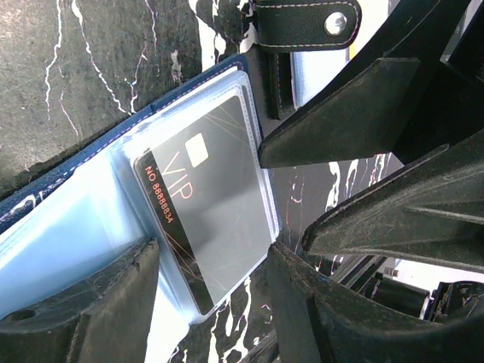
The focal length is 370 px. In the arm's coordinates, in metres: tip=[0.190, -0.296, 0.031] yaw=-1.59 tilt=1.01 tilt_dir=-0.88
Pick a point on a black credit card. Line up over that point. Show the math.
Black credit card: at (211, 193)
Going straight down, the gripper lands at: (197, 244)
Offset right in the picture: about 0.008 m
Offset up in the picture: about 0.020 m
Picture right, in the arm's axes = (cos(yaw), sin(yaw)) = (cos(-1.59), sin(-1.59)) = (-0.019, -1.000)
Picture up, in the arm's axes = (-sin(yaw), cos(yaw)) = (1.000, -0.019)
Move = offset right * picture right + offset up * picture up = 0.008 * (-0.019, -1.000) + 0.020 * (1.000, -0.019) = (0.020, -0.008) m
New position = tip + move = (0.190, -0.296) + (0.020, -0.008) = (0.210, -0.304) m
Distance to move = sqrt(0.020^2 + (-0.008)^2) = 0.022 m
Lined up before the move (within 0.02 m)? 0.022 >= 0.02, so no
